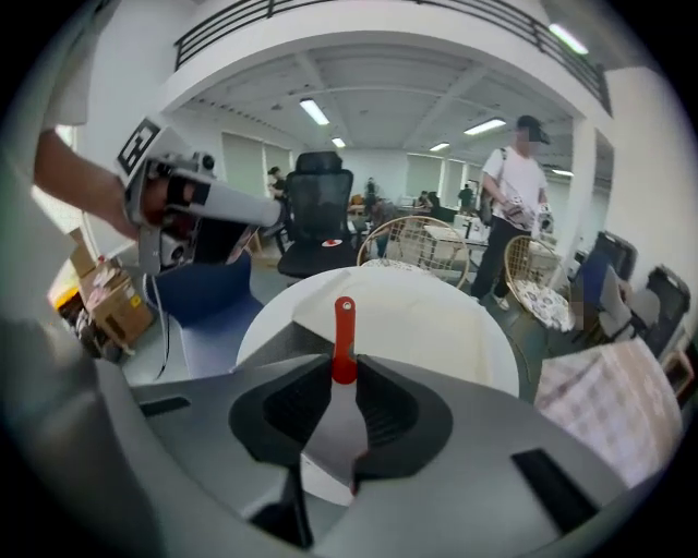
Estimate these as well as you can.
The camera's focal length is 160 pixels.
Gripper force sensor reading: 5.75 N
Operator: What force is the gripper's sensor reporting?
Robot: The gripper's force sensor is reporting 5.75 N.
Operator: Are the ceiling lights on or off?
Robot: They are on
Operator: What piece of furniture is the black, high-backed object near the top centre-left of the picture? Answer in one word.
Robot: Chair
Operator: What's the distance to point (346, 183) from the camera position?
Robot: The camera is 1155 millimetres from point (346, 183).
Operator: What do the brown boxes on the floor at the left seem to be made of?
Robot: They seem to be made of cardboard.
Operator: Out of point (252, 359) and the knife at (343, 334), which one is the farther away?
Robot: Point (252, 359), by depth.
